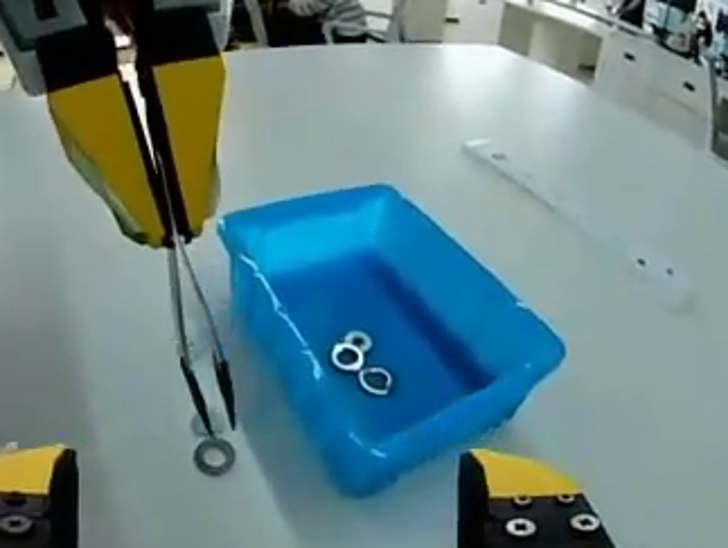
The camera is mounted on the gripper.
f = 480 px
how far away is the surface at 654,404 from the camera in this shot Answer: 26 centimeters or so.
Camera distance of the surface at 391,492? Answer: Depth: 21 centimeters.
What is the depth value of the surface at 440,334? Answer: Somewhere near 28 centimeters.
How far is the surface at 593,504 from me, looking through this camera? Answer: Around 21 centimeters.
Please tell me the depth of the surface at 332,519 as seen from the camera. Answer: It's roughly 19 centimeters from the lens.
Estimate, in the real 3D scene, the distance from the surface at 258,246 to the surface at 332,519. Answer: approx 16 centimeters
